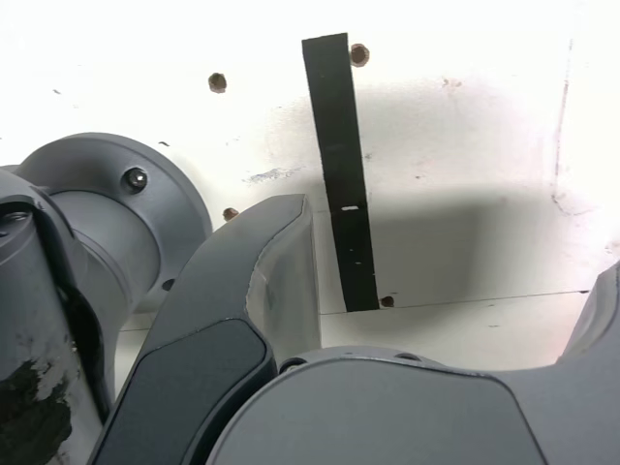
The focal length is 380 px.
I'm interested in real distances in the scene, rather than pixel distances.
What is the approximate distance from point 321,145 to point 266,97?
1.33 inches

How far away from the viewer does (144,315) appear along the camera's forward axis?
0.790 ft

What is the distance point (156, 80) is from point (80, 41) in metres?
0.035

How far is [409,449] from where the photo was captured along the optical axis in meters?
0.049

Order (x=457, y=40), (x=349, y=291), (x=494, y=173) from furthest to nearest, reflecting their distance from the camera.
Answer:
(x=349, y=291) > (x=494, y=173) > (x=457, y=40)

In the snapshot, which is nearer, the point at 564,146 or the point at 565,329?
the point at 564,146

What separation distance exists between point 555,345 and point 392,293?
0.112 m

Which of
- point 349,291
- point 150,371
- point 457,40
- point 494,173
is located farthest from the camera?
point 349,291

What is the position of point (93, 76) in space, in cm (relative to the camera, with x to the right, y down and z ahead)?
(-9.9, -7.2, 17.3)

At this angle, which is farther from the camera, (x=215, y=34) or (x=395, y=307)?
(x=395, y=307)

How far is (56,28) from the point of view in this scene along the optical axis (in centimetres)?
16.4

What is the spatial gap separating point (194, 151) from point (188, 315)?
127mm

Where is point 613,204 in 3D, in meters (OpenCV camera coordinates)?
(0.155, -0.014, 0.189)

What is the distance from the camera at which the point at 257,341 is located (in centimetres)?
7.1

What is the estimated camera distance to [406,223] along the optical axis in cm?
20.0

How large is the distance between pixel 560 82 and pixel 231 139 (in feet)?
0.495

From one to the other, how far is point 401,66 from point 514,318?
162mm

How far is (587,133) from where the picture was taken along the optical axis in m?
0.174

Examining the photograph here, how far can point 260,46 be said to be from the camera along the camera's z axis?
0.537 feet

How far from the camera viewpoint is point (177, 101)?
0.176 meters

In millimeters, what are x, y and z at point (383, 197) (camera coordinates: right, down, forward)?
(39, -18, 194)

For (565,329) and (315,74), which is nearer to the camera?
(315,74)

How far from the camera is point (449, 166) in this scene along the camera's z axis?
184mm
